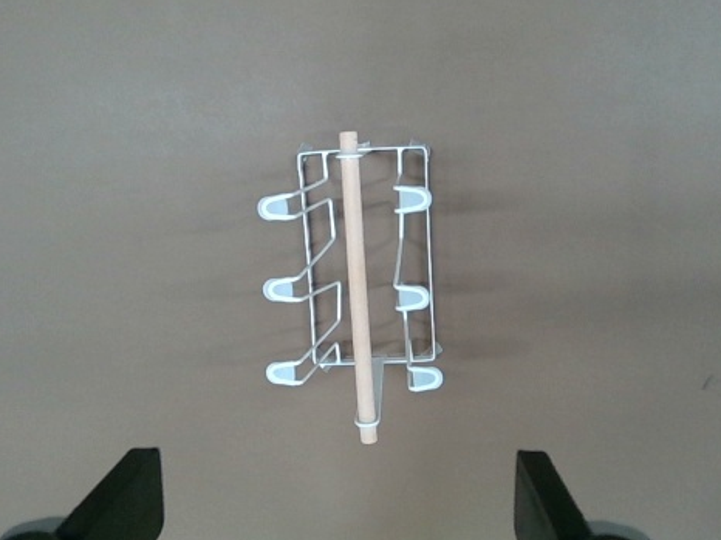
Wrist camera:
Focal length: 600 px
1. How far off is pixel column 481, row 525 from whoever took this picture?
Roughly 69.5 cm from the viewpoint.
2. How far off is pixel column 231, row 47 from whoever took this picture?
Roughly 60.7 cm from the viewpoint.
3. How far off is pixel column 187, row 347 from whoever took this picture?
Roughly 67.4 cm from the viewpoint.
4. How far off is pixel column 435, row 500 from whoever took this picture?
Roughly 69.3 cm from the viewpoint.
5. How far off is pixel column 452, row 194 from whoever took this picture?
Roughly 62.1 cm from the viewpoint.
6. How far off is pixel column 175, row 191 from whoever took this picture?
Roughly 64.0 cm from the viewpoint.
